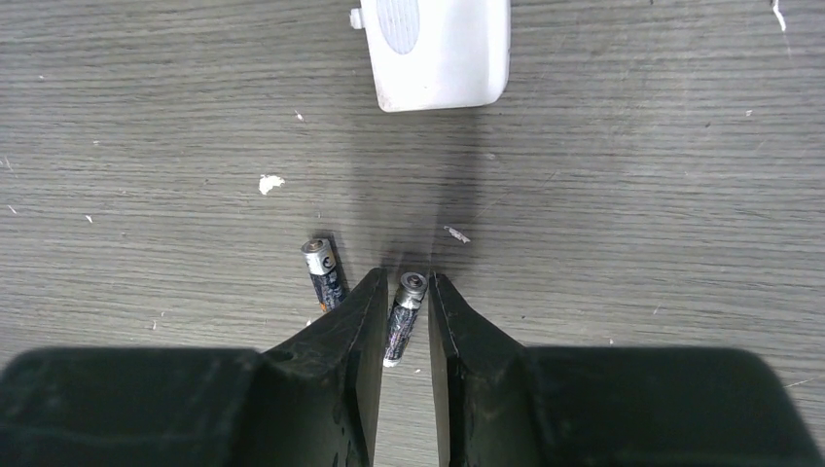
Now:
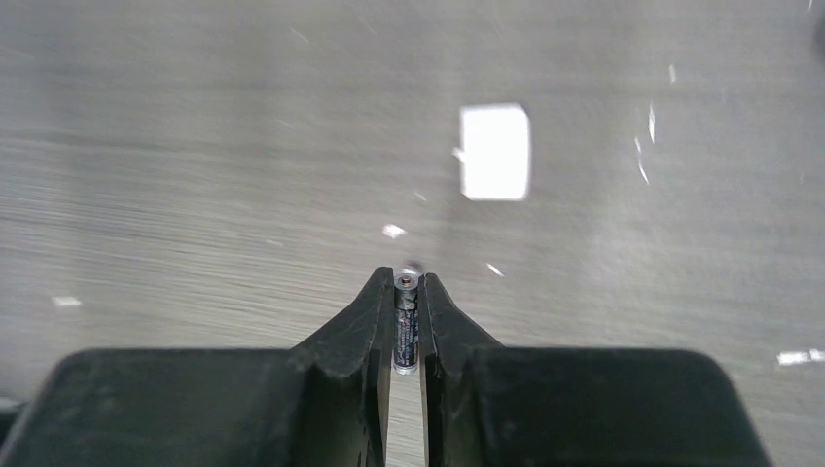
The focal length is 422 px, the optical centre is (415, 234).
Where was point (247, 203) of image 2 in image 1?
[10, 158]
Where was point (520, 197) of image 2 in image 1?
[494, 97]
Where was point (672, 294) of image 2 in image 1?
[786, 253]
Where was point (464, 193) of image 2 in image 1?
[379, 100]
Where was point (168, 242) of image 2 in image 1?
out of view
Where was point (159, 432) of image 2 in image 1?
on the gripper
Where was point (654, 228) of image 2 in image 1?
[776, 135]
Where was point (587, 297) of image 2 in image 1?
[623, 266]
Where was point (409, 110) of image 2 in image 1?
out of view
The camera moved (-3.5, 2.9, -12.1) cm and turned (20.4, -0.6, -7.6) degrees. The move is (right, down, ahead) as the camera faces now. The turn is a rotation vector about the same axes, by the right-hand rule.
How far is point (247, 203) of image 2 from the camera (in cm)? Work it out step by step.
Match in image 1: (10, 158)
Lens distortion: small
Corrected for the turn = (10, 158) rotated by (-20.4, 0.6, 7.6) degrees = (30, 258)
Disparity in x = 30 - 247 = -217 px
Pixels from centre = 30 - 415 = -385 px
Depth = (focal length · move right - pixels from centre · move ahead) / disparity = (422 · (-3.5) - (-385) · (-12.1)) / (-217) = (-1477 - 4658.5) / (-217) = -6135.5 / (-217) = 28.3 cm
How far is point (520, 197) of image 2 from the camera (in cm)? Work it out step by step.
Match in image 1: (494, 97)
Lens distortion: small
Corrected for the turn = (494, 97) rotated by (-20.4, 0.6, 7.6) degrees = (502, 263)
Disparity in y = 263 - 197 = 66 px
Pixels from centre = 263 - 234 = 29 px
Depth = (focal length · move down - pixels from centre · move ahead) / disparity = (422 · 2.9 - 29 · (-12.1)) / 66 = (1223.8 - (-350.9)) / 66 = 1574.7 / 66 = 23.9 cm
